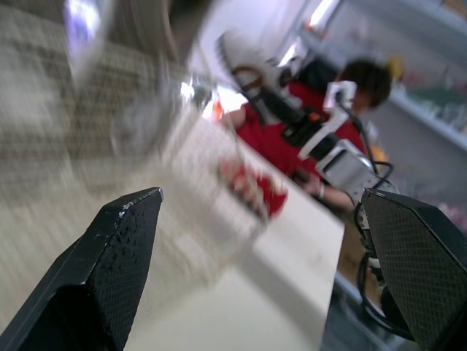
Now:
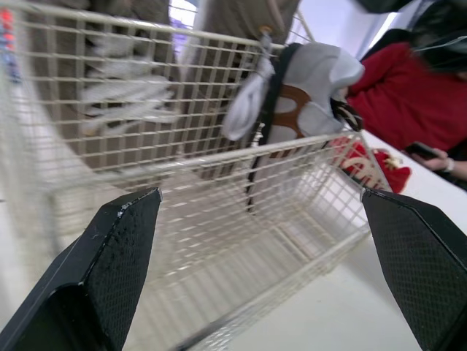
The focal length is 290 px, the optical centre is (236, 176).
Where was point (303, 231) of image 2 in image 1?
[193, 242]
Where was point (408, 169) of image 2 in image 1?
[285, 192]
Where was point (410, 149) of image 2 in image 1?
[295, 174]
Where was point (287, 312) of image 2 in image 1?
[170, 319]
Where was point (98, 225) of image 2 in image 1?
on the gripper
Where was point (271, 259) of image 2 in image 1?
[158, 269]
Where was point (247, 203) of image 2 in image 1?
hidden
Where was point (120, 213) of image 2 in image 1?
on the gripper
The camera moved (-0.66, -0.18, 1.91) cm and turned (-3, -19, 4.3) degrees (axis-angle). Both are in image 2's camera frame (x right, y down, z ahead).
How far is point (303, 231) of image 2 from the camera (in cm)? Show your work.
Same point in image 1: (193, 242)
Lens distortion: small
Corrected for the turn = (193, 242) rotated by (3, 19, -4.3) degrees = (295, 226)
Shift in x = 295 - 303 = -8 px, too small to triangulate
Depth ≈ 32.9 cm
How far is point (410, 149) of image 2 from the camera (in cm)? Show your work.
Same point in image 1: (295, 174)
Lens distortion: small
Corrected for the turn = (295, 174) rotated by (3, 19, -4.3) degrees = (406, 148)
Shift in x = 406 - 410 = -4 px, too small to triangulate
Depth ≈ 82.9 cm
